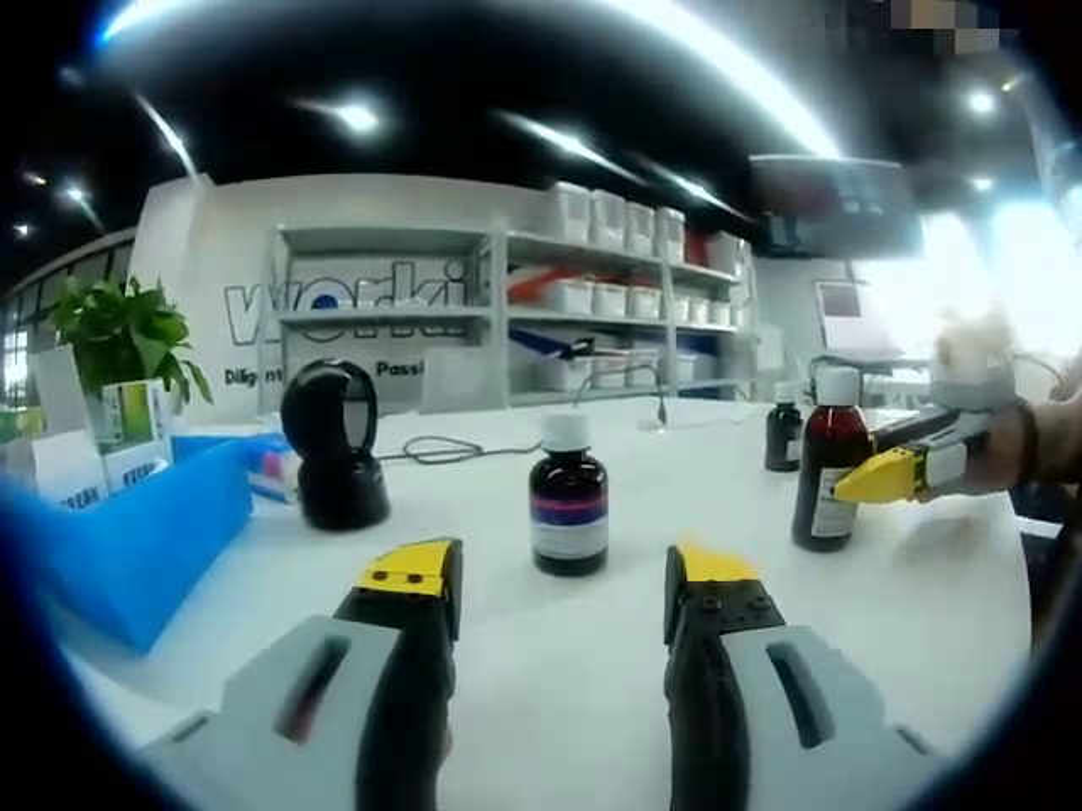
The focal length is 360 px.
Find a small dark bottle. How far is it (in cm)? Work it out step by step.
Position in the image: (570, 502)
Opposite edges: (530, 493), (607, 493)
Apparent size = 607 - 530 = 77 px
Physical size ≈ 4.4 cm
Depth = focal length · physical size / apparent size = 360 · 4.4 / 77 = 20.6 cm
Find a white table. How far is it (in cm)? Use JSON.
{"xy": [575, 676], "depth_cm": 11.2}
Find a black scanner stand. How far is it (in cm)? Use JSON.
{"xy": [332, 448], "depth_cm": 23.7}
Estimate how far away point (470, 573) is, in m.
0.20
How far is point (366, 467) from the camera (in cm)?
26.4
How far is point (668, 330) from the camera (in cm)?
279.0
